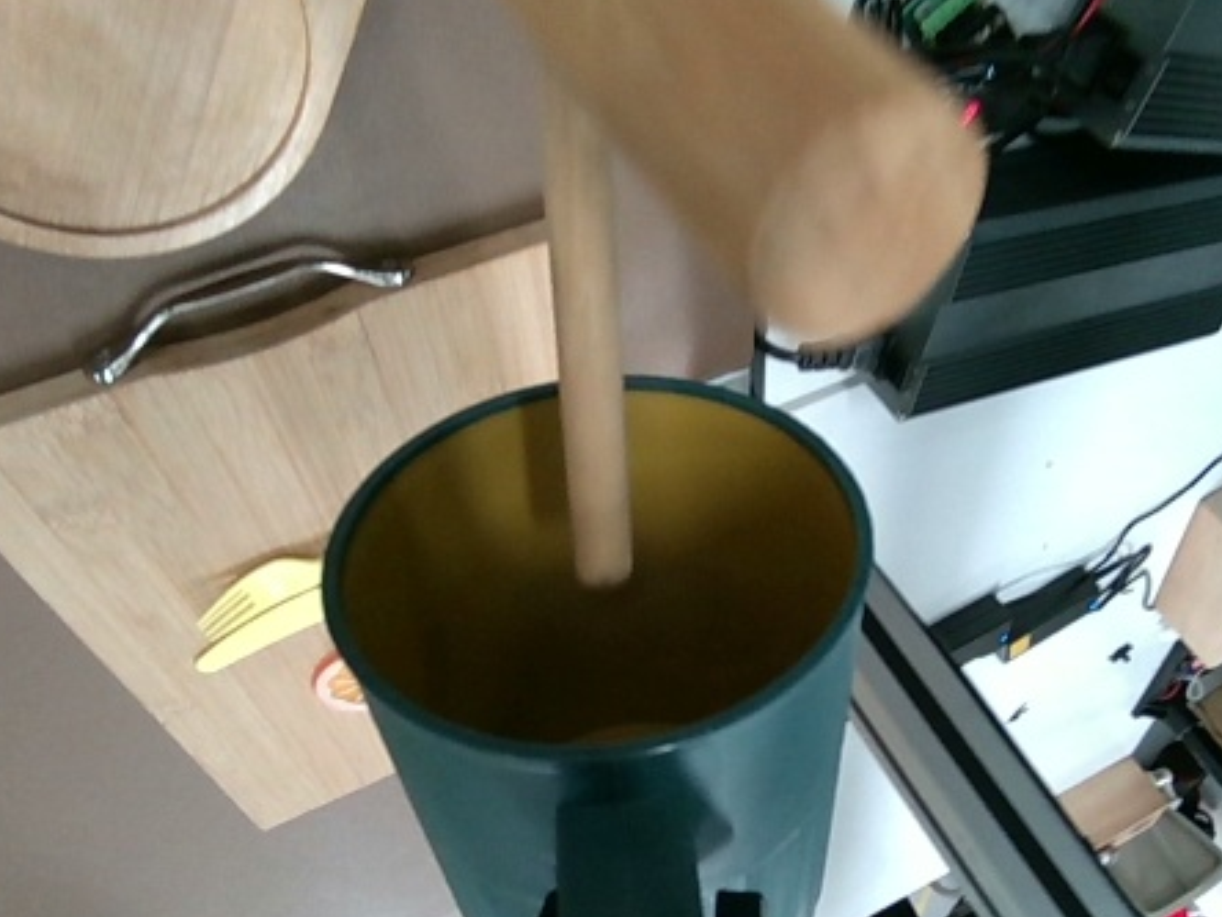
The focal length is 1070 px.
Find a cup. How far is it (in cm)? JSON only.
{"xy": [598, 662], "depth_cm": 21.7}
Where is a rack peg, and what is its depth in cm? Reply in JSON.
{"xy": [587, 331], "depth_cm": 14.1}
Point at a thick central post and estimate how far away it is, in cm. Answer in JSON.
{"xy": [752, 86], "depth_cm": 8.7}
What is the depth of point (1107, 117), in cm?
47.5
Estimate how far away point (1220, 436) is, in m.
0.918
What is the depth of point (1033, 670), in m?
1.142
